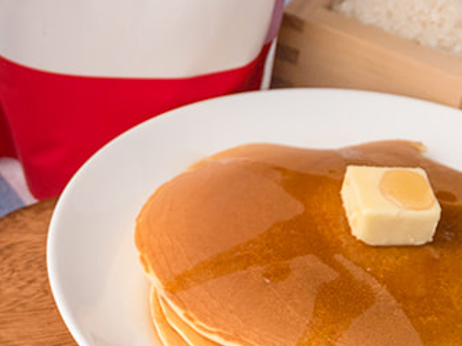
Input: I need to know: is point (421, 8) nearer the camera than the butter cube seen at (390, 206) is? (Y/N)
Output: N.
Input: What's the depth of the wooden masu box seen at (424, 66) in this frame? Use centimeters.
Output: Looks like 66.7 centimeters.
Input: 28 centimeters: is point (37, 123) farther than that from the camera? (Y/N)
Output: Y.
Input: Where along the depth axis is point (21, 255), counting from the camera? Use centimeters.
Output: 64.3 centimeters or so.
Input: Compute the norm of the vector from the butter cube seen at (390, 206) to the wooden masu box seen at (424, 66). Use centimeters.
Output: ~11.9 centimeters
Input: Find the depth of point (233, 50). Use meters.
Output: Roughly 0.656 meters from the viewpoint.
